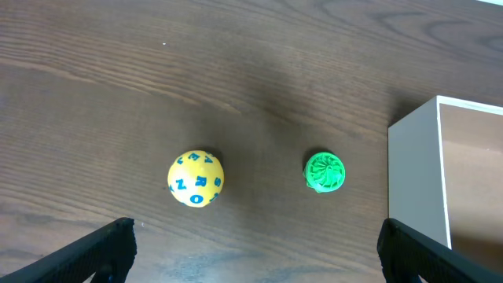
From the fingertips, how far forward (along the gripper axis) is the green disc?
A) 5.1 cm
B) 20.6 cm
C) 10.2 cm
B
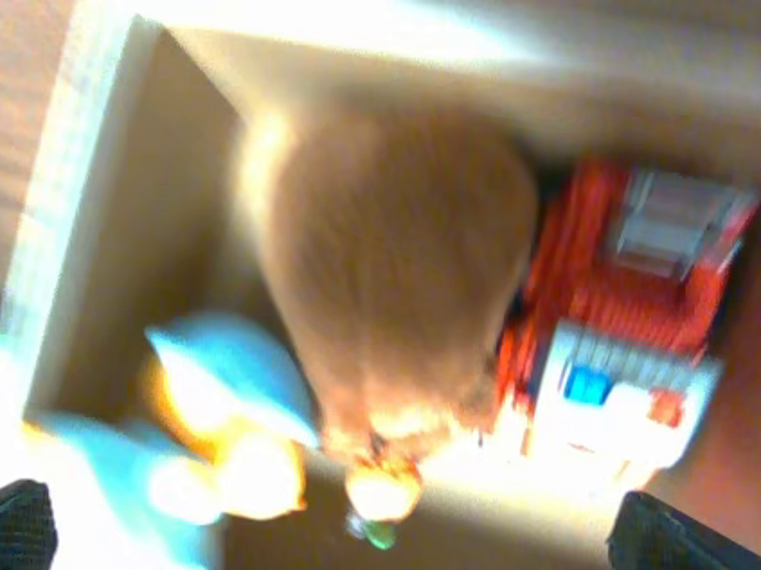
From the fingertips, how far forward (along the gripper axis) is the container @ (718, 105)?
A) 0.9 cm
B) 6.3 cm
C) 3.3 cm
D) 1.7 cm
B
